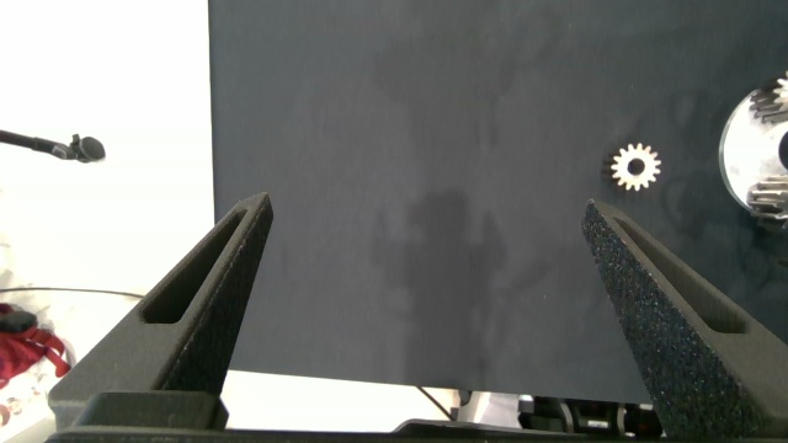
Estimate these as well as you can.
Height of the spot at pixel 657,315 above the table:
13 inches.
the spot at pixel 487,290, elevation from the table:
0 inches.
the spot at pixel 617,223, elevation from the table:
12 inches.
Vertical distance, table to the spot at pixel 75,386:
14 inches.
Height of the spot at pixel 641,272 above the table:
12 inches.
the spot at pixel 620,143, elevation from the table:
0 inches.
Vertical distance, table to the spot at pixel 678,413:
13 inches.
